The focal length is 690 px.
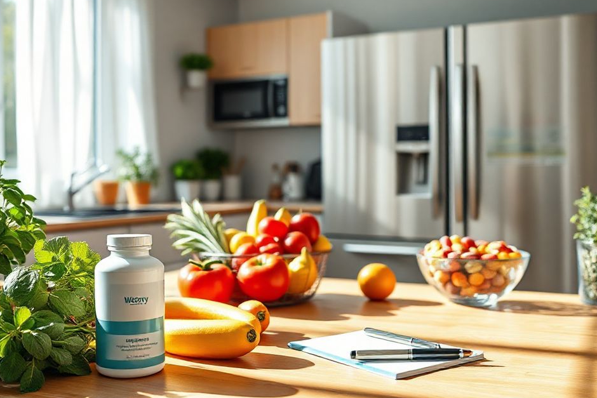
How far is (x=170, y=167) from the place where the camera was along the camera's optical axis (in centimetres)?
441

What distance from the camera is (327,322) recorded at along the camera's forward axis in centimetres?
133

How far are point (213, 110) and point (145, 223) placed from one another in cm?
168

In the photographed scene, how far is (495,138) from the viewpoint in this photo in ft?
11.2

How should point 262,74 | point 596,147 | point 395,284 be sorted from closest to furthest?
point 395,284, point 596,147, point 262,74

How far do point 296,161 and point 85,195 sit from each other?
155cm

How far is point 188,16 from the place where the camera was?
454 cm

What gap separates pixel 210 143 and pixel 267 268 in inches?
137

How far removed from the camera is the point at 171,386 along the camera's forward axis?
92 cm

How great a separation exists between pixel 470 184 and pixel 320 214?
926 millimetres

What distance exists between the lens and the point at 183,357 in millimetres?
1066

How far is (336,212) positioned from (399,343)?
272 centimetres

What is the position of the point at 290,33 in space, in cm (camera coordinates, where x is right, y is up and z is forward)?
(-5, 103, 428)

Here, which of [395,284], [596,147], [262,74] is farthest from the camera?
[262,74]

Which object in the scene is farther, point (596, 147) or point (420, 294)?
point (596, 147)

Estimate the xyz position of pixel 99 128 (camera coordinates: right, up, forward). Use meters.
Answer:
(-1.14, 0.40, 3.89)

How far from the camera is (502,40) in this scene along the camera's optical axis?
11.1ft

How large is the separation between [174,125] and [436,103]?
5.77 ft

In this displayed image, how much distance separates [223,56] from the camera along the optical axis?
4559 mm

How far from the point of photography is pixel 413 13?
14.4 ft

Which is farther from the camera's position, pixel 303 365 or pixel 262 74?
pixel 262 74

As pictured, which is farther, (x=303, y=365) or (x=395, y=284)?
(x=395, y=284)

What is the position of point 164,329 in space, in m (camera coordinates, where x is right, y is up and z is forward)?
(-0.20, -0.20, 1.04)
